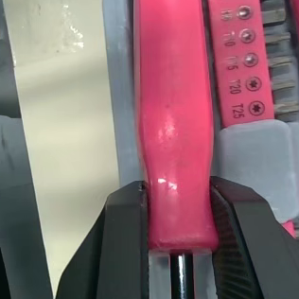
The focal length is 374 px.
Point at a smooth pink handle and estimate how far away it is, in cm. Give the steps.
Position in the image: (170, 70)
Edges: (136, 108), (211, 105)
Size in pixels = √((211 - 136)² + (108 - 105)²) = 75 px
Actual size ≈ 2.1 cm
Distance = focal length · actual size / size in pixels = 374 · 2.1 / 75 = 10.5 cm
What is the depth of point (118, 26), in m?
0.12
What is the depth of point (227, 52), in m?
0.12
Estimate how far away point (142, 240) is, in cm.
6.9
